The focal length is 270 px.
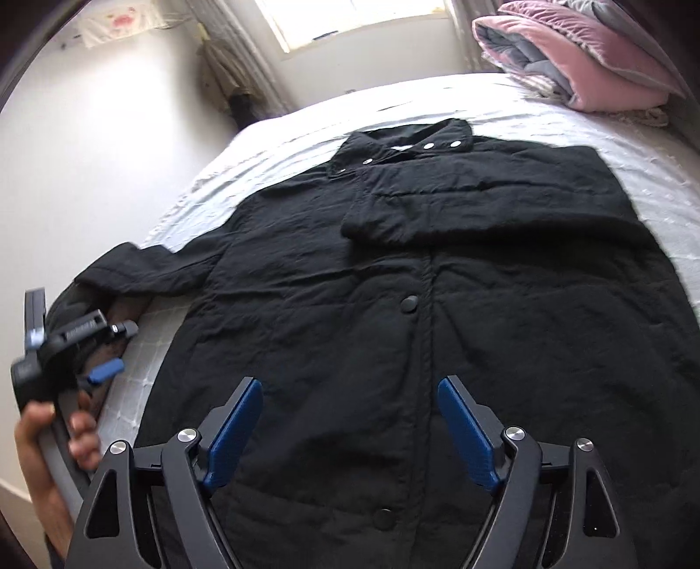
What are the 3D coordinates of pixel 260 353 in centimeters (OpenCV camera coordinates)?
(-8.3, 4.1, 23.0)

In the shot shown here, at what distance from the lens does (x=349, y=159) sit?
15.92 inches

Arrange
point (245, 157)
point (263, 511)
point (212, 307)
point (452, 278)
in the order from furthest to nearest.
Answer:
1. point (245, 157)
2. point (212, 307)
3. point (452, 278)
4. point (263, 511)

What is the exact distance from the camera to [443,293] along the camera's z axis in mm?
205

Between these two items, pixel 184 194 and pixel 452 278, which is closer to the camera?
pixel 452 278

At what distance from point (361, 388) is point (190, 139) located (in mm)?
2130

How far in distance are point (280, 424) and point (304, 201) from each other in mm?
310

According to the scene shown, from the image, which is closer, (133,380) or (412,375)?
(412,375)

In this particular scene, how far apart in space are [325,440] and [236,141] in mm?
1419

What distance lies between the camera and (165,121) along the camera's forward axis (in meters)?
1.165

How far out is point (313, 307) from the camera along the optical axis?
0.794 ft

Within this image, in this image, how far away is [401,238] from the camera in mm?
248

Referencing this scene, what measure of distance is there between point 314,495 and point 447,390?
4.56 inches

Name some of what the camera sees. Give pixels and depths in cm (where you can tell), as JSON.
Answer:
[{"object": "bed", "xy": [271, 145], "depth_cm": 75.2}, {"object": "blanket", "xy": [582, 57]}]

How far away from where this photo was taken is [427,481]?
0.430 ft

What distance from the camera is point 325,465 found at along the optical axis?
154 mm

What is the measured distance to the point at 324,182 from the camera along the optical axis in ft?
1.283

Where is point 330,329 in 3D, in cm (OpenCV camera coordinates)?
(-1.9, 1.8, 22.1)
